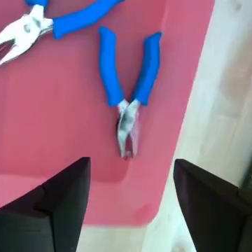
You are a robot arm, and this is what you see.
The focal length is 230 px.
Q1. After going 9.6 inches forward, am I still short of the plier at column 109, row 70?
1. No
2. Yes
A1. 1.

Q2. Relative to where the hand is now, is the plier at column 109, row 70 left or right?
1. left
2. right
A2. 1.

